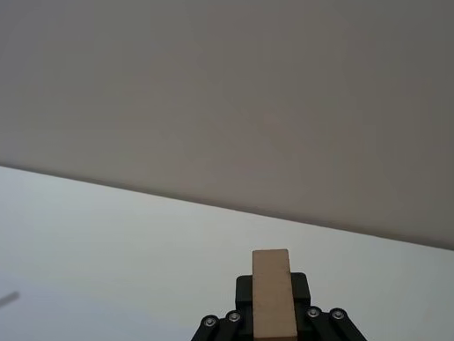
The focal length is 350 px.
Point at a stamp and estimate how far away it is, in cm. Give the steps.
Position in the image: (274, 302)
Opposite edges: (252, 303), (293, 302)
Apparent span = √((293 - 252)² + (303 - 302)²) = 41 px
Real span ≈ 1.7 cm
Distance from the camera = focal length × real span / apparent span = 350 × 1.7 / 41 = 14.5 cm
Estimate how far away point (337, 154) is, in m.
0.365
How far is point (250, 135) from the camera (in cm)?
38.2
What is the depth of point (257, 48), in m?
0.325
